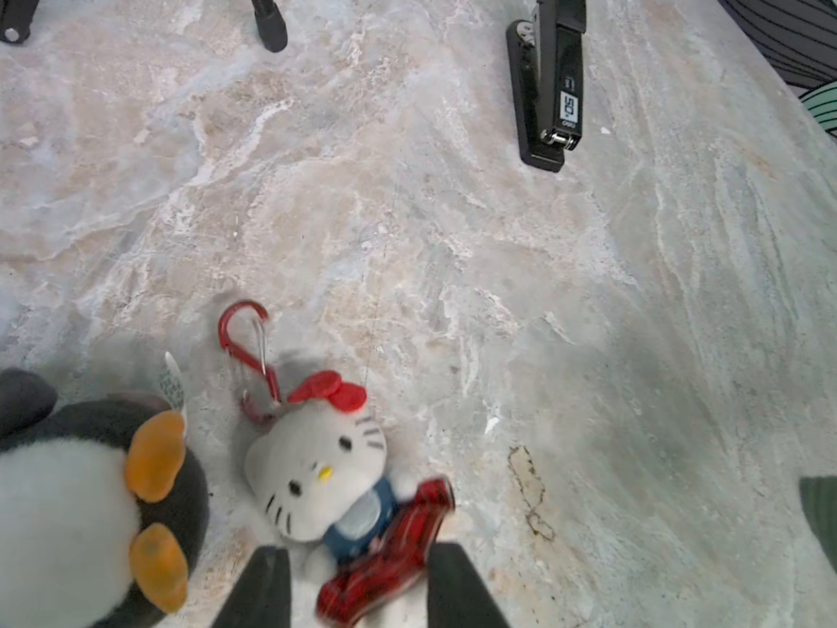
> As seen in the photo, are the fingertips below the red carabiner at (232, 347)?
yes
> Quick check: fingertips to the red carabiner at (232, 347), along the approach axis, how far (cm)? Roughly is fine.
13 cm
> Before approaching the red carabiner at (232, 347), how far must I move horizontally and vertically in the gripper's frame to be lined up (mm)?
62 mm left / 31 mm down
